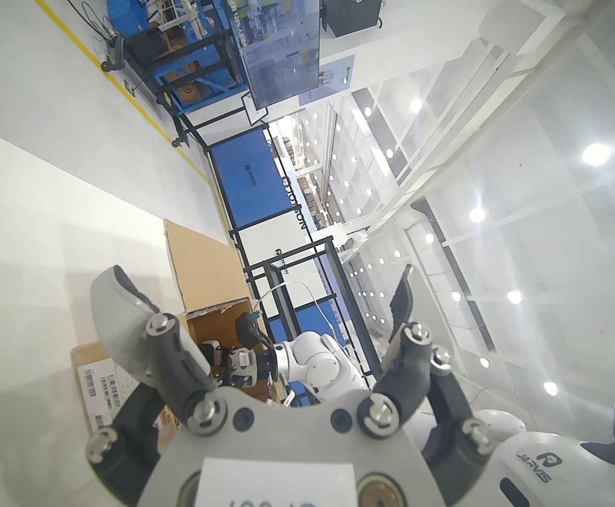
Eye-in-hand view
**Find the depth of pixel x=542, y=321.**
About 3874 mm.

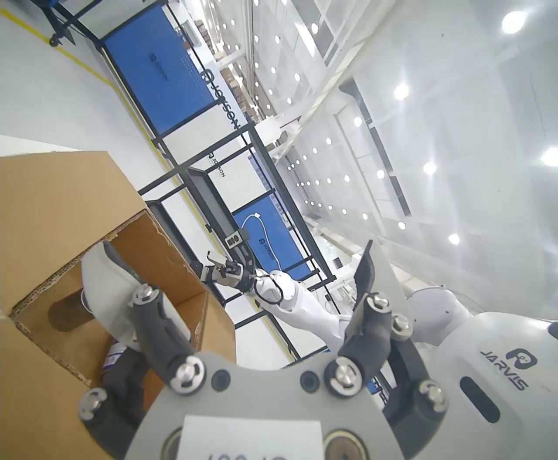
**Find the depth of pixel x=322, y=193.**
About 6421 mm.

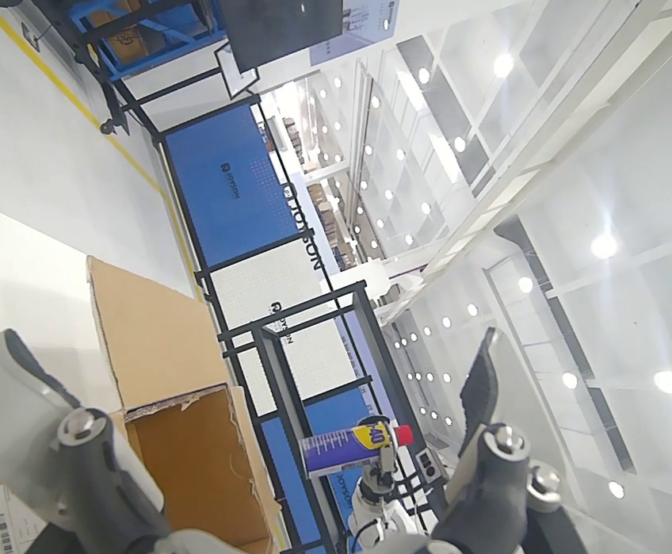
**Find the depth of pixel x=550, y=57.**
About 4679 mm.

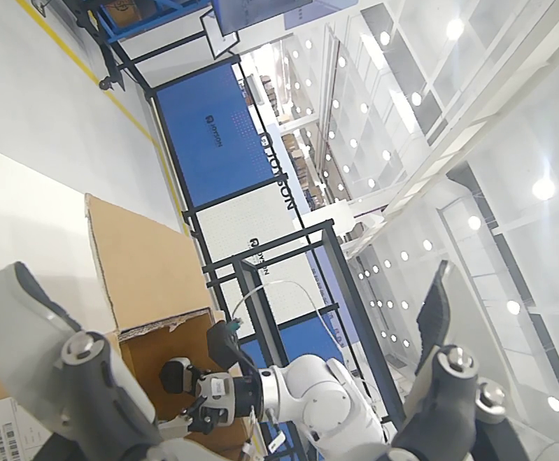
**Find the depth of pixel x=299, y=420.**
About 470 mm.

